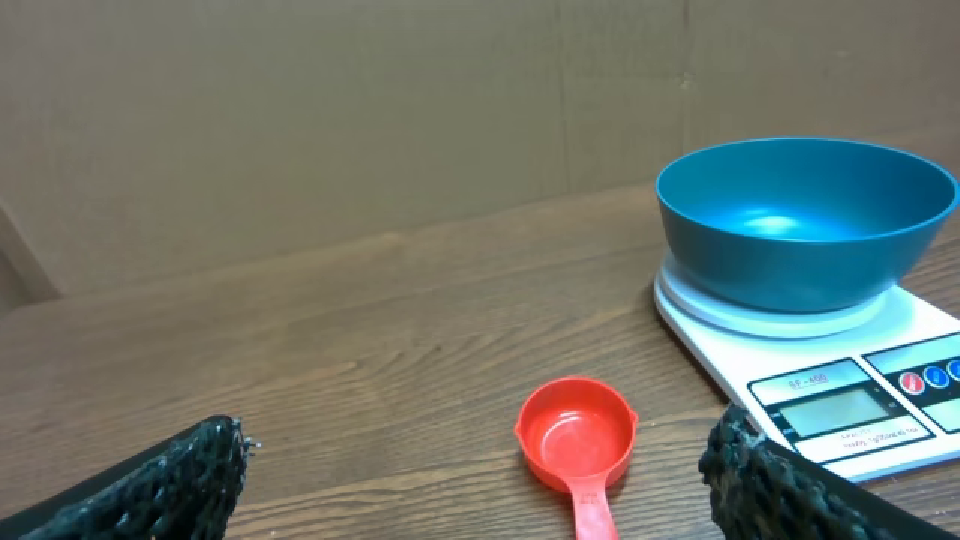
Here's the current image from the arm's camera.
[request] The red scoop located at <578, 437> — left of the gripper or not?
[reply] No.
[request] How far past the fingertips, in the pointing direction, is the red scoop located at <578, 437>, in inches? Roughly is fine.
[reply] 6in.
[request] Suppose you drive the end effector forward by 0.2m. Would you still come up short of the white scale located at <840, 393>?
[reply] No.
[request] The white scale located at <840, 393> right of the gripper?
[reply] Yes.
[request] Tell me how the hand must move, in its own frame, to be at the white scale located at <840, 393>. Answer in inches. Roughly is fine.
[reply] Right by 8in, down by 4in, forward by 6in.
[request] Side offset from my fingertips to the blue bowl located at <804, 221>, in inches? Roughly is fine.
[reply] Right by 10in.
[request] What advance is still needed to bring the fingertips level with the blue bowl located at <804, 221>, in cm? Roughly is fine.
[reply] 29cm.
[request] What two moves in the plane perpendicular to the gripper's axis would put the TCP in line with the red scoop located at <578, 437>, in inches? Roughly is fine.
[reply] Right by 2in, down by 6in.
